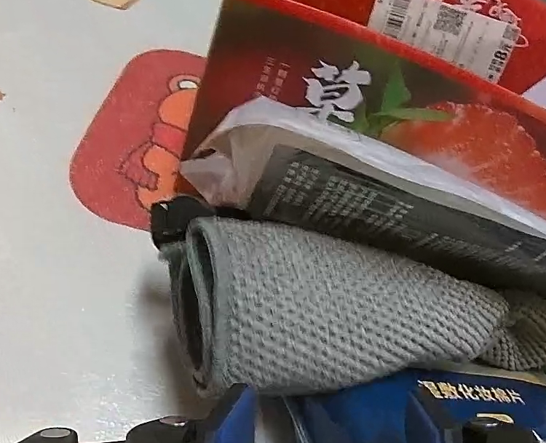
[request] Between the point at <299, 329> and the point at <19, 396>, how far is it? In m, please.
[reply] 0.126 meters
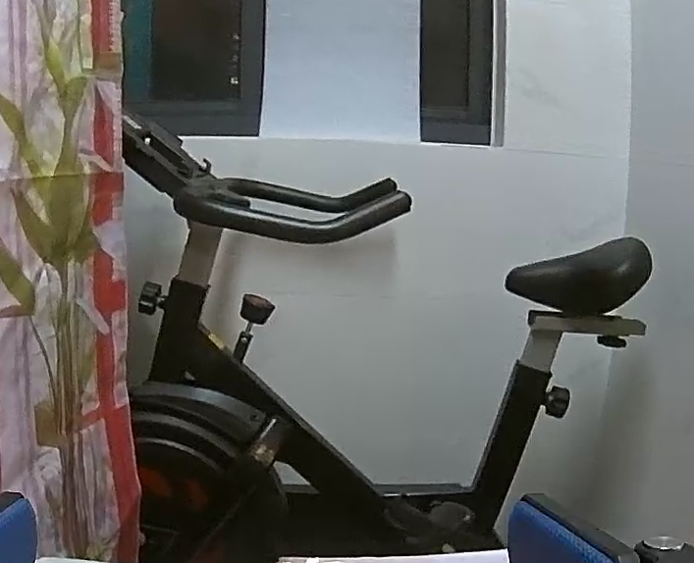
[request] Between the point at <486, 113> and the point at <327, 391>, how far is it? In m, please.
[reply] 0.650 meters
